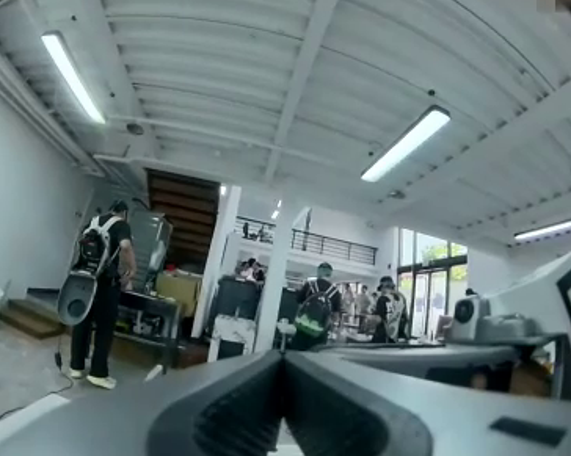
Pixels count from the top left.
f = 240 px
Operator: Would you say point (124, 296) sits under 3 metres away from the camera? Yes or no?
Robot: yes
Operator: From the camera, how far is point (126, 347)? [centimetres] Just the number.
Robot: 228.5
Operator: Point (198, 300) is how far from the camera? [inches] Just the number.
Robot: 116.7
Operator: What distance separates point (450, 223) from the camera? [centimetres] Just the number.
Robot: 384.1
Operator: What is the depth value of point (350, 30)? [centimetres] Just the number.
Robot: 129.8
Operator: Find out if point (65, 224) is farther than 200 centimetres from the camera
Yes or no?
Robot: yes
